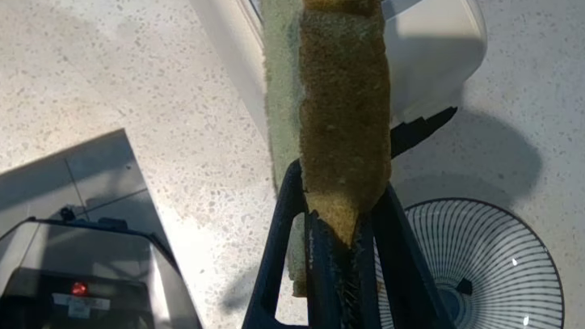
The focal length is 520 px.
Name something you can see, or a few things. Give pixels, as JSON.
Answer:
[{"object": "bread", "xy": [330, 52]}]

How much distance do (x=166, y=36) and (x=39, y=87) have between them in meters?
0.110

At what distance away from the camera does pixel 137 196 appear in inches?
49.25

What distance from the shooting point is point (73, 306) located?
3.294 feet

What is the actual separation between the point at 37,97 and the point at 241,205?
0.186 m

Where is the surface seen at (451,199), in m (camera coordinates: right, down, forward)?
(0.125, 0.028, 0.415)

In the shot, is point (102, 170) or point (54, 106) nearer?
point (54, 106)

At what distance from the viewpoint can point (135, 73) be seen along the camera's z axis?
1.406 ft

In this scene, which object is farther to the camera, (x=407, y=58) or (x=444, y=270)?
(x=444, y=270)

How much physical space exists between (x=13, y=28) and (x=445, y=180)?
1.231 feet

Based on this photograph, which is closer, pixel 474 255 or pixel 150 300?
pixel 474 255

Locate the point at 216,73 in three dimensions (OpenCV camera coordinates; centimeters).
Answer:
(-6.2, -7.4, 43.3)

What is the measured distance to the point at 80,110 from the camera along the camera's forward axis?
0.424 m

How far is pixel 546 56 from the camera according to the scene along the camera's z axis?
45.7 centimetres

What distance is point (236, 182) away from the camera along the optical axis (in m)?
0.430

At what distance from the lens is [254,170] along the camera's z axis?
43.2 centimetres

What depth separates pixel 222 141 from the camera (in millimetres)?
431

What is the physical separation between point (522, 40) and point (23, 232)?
92.7 centimetres
